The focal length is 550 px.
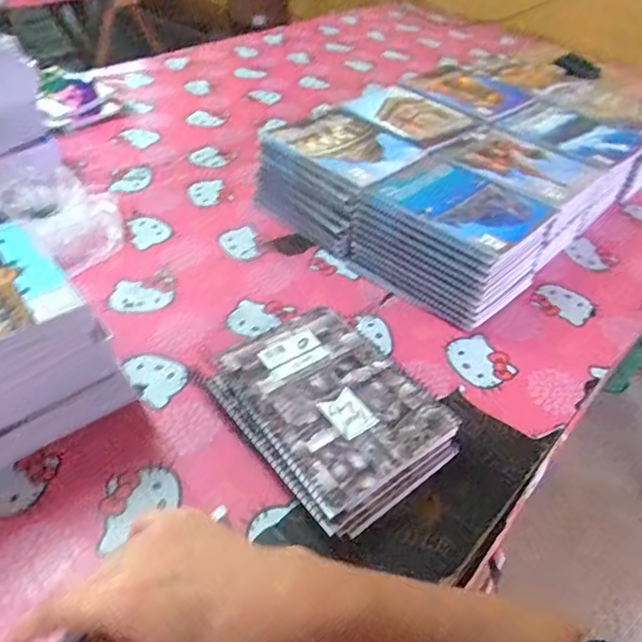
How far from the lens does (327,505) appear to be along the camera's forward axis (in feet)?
1.479

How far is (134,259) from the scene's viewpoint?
2.501ft

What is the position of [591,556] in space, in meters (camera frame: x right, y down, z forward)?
(0.807, 0.703, 1.633)

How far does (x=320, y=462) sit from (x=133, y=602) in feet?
0.772

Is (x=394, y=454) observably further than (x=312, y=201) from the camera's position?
No

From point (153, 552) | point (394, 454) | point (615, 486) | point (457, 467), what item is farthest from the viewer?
point (615, 486)

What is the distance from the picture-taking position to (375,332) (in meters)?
0.686

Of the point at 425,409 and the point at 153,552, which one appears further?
the point at 425,409

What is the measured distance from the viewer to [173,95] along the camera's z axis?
120.5 cm

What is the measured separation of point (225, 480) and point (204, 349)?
0.437 ft

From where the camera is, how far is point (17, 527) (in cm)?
47.9

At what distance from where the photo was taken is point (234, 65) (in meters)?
1.354

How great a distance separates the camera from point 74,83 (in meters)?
1.110

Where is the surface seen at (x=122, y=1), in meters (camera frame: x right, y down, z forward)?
(-0.828, -1.332, 2.285)

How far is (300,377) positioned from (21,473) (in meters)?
0.277

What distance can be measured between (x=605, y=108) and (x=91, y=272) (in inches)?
36.90

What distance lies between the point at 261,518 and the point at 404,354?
0.277 m

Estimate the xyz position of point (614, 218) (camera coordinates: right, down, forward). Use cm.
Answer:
(49.6, -17.4, 92.6)

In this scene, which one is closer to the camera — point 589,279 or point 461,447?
point 461,447

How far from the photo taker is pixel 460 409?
0.604 metres

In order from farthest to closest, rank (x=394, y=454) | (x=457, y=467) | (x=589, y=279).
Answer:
(x=589, y=279) > (x=457, y=467) > (x=394, y=454)

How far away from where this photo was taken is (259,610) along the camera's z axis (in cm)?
27.1

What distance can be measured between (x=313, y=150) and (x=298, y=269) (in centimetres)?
17.4
